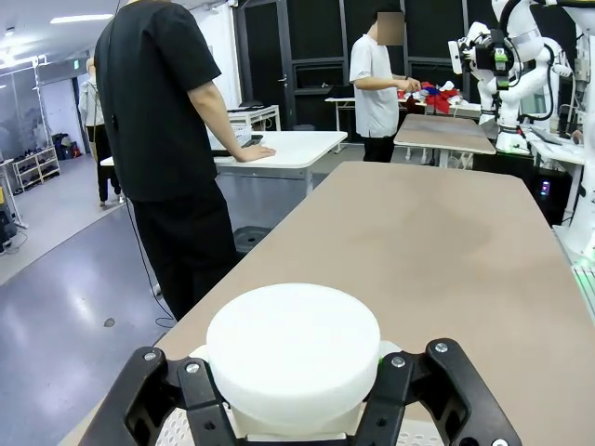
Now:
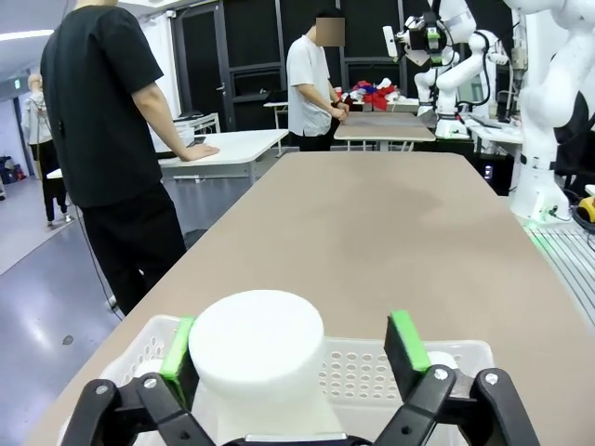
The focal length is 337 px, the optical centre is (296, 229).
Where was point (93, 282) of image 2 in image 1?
[141, 265]
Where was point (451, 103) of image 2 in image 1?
[513, 116]
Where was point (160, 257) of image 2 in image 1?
[208, 255]
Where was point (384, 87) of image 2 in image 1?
[447, 90]
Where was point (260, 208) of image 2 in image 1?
[310, 227]
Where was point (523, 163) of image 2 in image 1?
[582, 195]
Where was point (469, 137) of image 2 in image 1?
[529, 152]
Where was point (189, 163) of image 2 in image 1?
[244, 164]
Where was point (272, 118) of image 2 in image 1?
[333, 113]
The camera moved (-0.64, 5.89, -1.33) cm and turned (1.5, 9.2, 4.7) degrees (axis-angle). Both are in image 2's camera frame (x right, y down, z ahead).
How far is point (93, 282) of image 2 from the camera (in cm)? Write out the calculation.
In image 1: (141, 265)
Lens distortion: too large to triangulate
Depth ≈ 212.6 cm
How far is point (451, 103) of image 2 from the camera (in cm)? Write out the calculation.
In image 1: (513, 116)
Lens distortion: too large to triangulate
Depth ≈ 173.0 cm
